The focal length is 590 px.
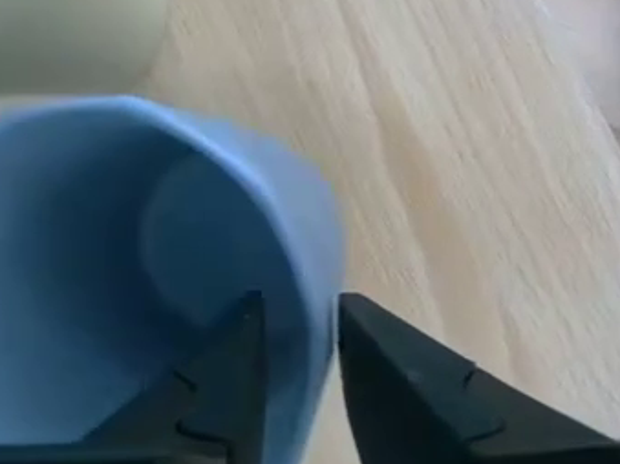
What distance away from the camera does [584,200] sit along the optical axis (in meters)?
0.179

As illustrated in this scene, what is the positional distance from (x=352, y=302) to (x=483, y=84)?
0.336 ft

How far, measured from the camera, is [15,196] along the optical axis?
12.4cm

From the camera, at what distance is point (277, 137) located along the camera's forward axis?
0.636 ft

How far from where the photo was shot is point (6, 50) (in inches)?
4.92

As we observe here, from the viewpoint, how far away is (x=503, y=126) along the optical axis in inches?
7.08

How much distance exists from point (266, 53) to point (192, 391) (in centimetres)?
14.4

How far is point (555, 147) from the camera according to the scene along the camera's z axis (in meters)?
0.178

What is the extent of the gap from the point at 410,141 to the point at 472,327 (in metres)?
0.061

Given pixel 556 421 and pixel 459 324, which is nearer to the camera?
pixel 556 421

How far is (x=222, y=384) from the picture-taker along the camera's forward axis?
7.0cm

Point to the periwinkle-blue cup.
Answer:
(97, 254)

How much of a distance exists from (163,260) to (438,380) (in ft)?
0.413

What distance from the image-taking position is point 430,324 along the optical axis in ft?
0.638

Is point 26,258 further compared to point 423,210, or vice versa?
point 423,210

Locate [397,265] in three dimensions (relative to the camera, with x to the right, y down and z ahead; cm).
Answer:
(2.7, 1.1, 19.3)

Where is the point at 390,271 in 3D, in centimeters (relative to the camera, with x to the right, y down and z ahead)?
(2.5, 1.2, 19.4)

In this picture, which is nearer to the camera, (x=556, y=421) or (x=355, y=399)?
(x=556, y=421)
